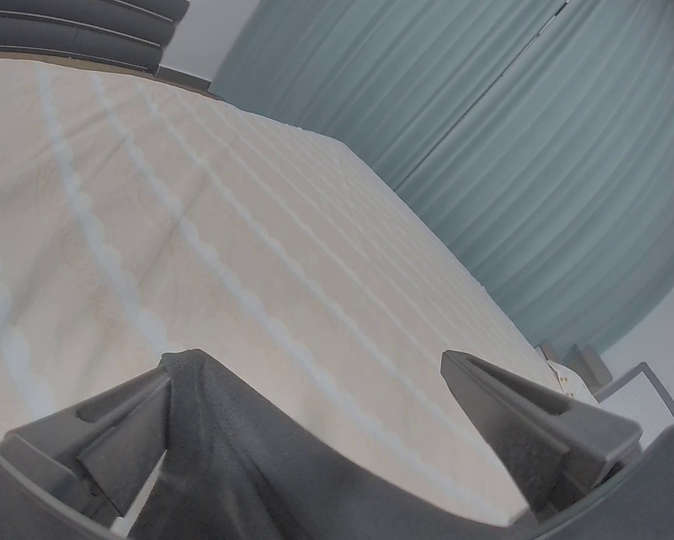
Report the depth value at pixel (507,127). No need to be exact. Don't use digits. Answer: one thousand nine millimetres
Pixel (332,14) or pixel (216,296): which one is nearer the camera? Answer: pixel (216,296)
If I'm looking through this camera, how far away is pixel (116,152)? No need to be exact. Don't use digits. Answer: one hundred seventy-five millimetres
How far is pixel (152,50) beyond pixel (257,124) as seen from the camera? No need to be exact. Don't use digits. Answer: five hundred millimetres
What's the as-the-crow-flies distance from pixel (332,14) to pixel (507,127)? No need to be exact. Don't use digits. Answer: one thousand two hundred ten millimetres
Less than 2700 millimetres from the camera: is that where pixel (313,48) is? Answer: yes
